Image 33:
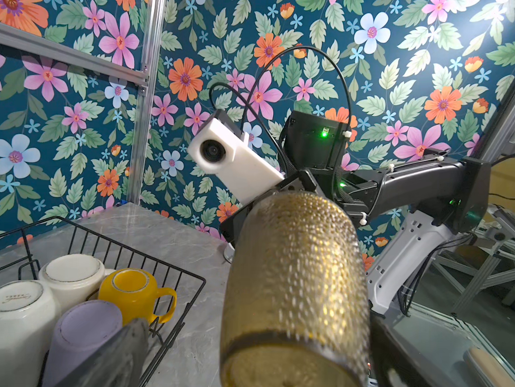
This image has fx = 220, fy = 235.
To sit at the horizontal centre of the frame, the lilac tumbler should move right.
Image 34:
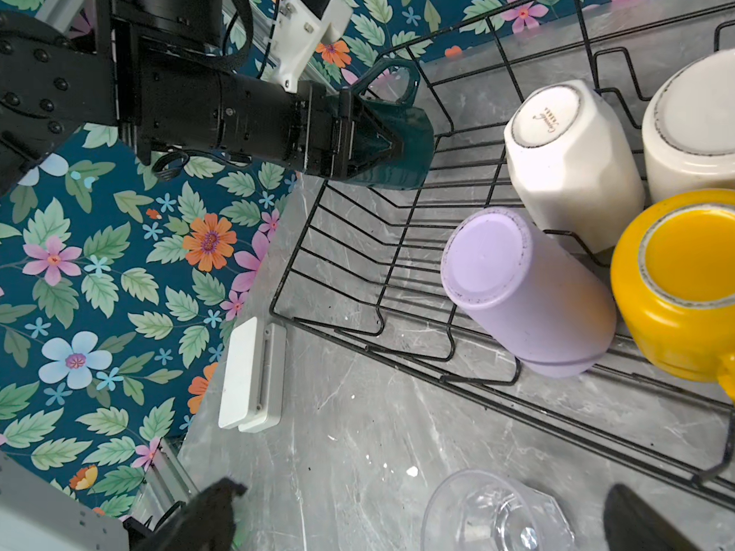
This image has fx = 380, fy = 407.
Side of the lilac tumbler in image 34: right.
